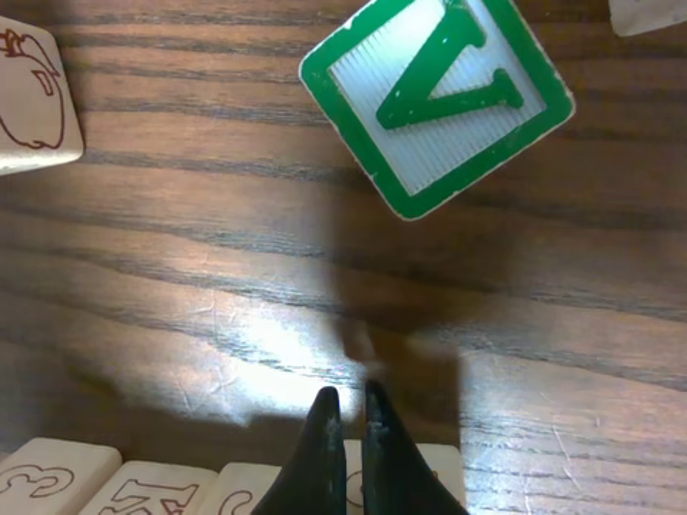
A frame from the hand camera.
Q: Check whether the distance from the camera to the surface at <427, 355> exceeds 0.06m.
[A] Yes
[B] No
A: [A]
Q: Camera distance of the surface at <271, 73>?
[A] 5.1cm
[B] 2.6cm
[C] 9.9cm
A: [C]
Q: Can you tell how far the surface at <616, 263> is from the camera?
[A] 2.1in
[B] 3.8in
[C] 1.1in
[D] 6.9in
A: [B]
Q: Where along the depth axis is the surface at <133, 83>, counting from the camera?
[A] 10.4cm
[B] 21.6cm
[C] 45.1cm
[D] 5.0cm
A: [A]
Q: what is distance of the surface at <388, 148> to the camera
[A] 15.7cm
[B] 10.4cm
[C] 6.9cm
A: [C]
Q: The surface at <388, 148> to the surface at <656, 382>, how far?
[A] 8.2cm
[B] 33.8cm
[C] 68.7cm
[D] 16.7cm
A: [A]
